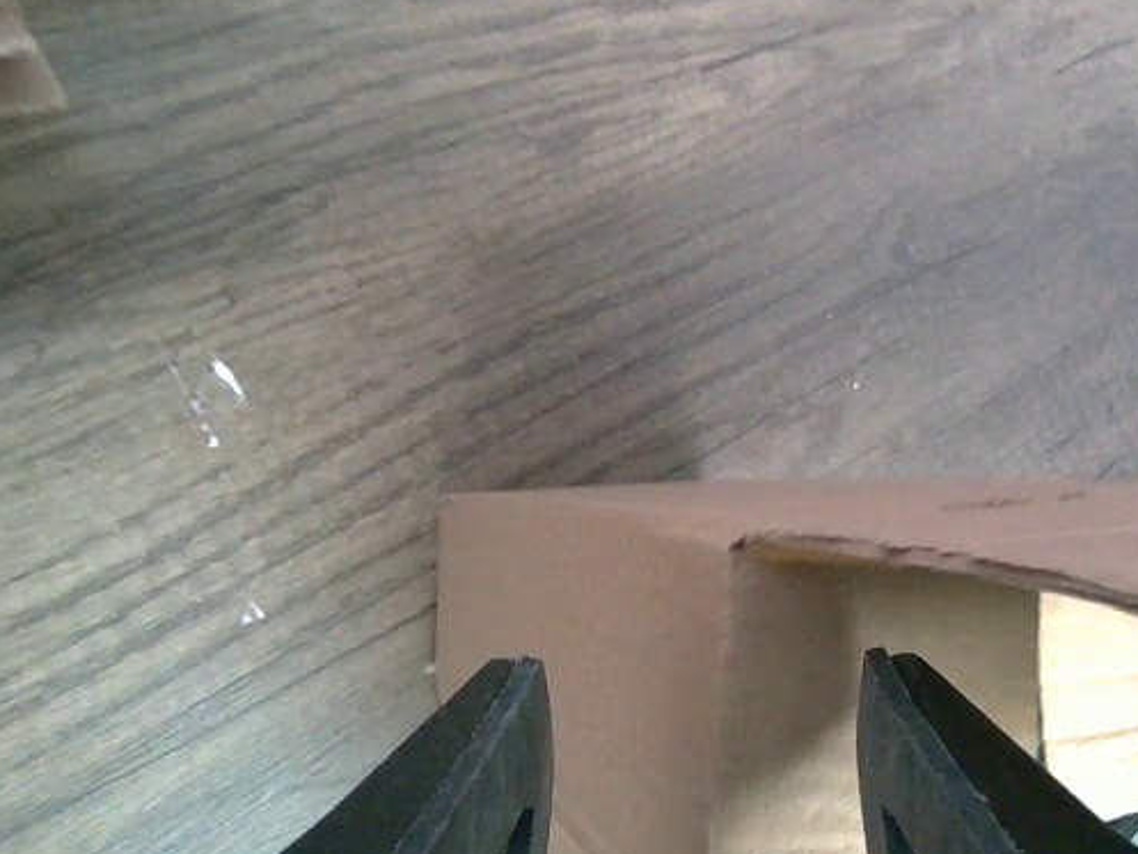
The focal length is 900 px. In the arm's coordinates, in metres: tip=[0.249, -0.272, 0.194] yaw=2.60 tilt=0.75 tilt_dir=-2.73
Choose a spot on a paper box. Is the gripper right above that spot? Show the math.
Paper box: pixel (699, 619)
Where the gripper would land: (685, 700)
Gap right in the image ≈ 0.002 m
Gap up in the image ≈ 0.008 m
Image right, in the arm's axes = (cos(yaw), sin(yaw)) = (cos(2.60), sin(2.60)) = (-0.857, 0.516)
Image up, in the arm's axes = (-sin(yaw), cos(yaw)) = (-0.516, -0.857)
Move = gap right × image right + gap up × image up = 0.002 × (-0.857, 0.516) + 0.008 × (-0.516, -0.857) = (-0.006, -0.006) m
Target = tip + move = (0.249, -0.272) + (-0.006, -0.006) = (0.243, -0.278) m
Length of the move = √((-0.006)² + (-0.006)²) = 0.008 m
Lined up (within 0.02 m)? 0.008 < 0.02, so yes
